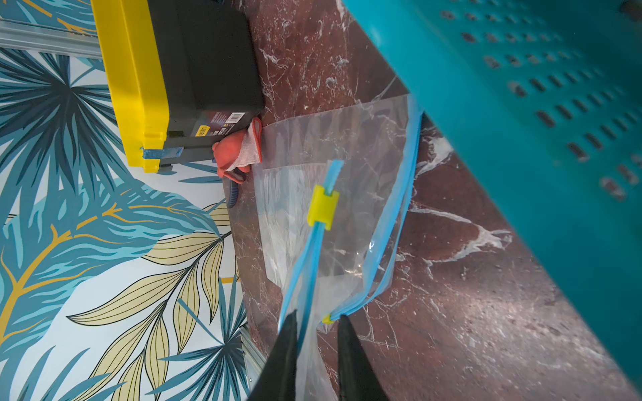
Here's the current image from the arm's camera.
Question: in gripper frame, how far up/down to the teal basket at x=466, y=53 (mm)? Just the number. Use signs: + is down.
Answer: -93

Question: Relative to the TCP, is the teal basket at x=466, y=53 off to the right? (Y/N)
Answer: Y.

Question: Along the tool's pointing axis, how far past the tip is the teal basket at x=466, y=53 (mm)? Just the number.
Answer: 12

